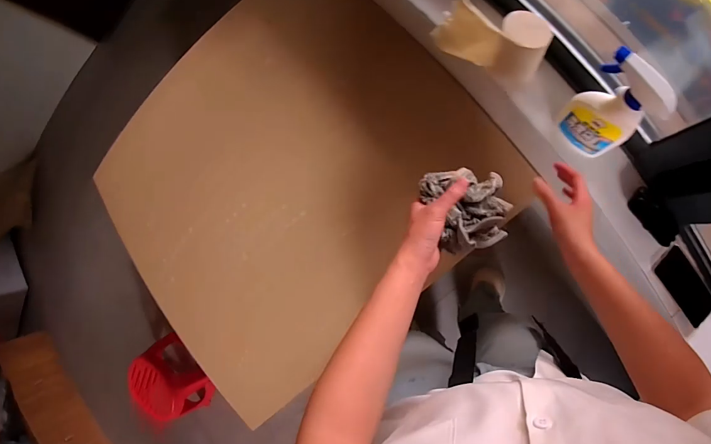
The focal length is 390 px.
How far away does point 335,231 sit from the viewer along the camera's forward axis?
0.82m

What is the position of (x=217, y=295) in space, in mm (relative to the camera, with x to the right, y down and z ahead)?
(-339, 163, 886)

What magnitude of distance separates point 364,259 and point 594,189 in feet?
1.55

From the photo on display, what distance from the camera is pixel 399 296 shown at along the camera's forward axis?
406 millimetres

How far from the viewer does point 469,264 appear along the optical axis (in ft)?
4.26

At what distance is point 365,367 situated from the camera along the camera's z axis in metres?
0.35

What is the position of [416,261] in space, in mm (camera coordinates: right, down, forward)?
(68, 44, 427)

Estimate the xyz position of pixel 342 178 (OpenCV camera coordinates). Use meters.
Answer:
(-0.028, -0.091, 0.808)

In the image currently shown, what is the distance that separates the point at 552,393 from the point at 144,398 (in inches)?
57.96

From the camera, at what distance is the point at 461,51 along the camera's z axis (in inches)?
22.34

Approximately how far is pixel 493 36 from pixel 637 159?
32.1cm

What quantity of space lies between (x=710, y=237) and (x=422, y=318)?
3.013 ft

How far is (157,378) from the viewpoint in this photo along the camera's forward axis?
45.92 inches

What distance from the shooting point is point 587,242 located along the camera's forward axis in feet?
1.26

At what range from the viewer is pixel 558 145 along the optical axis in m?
0.57

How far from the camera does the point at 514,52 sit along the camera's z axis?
1.667ft
